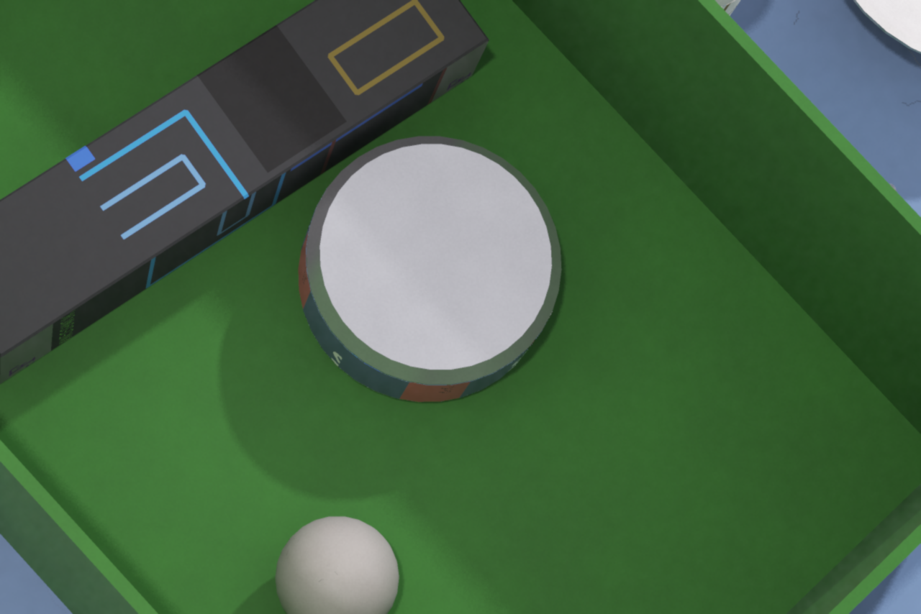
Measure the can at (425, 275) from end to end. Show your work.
True size: about 8.8 cm
Edge pixels: (364, 385), (493, 153)
Size in the image = sqrt((493 - 364)^2 + (385 - 153)^2) = 265 px
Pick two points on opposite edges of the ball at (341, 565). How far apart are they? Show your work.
True size: about 3.9 cm
Edge pixels: (276, 565), (397, 565)
Size in the image = 397 - 276 = 121 px
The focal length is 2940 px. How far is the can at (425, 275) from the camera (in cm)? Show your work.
Distance = focal length * true size / size in the image = 2940 * 8.8 / 265 = 97.6 cm
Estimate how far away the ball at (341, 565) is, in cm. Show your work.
Distance = focal length * true size / size in the image = 2940 * 3.9 / 121 = 94.8 cm
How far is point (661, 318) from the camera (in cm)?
100.9
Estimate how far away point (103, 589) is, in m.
0.861
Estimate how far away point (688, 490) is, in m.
0.995
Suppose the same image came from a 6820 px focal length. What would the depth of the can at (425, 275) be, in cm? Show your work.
Distance = focal length * true size / size in the image = 6820 * 8.8 / 265 = 226.5 cm
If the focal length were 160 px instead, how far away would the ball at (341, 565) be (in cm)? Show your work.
Distance = focal length * true size / size in the image = 160 * 3.9 / 121 = 5.2 cm
